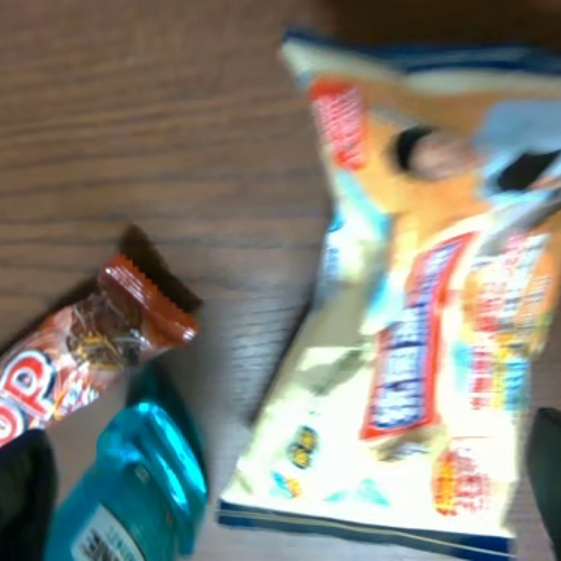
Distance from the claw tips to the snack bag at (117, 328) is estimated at 15 cm.
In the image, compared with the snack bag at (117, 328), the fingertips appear lower.
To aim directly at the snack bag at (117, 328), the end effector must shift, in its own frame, down.
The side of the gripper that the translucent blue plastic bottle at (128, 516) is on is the left.
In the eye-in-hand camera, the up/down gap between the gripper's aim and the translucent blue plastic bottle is 10 cm down.
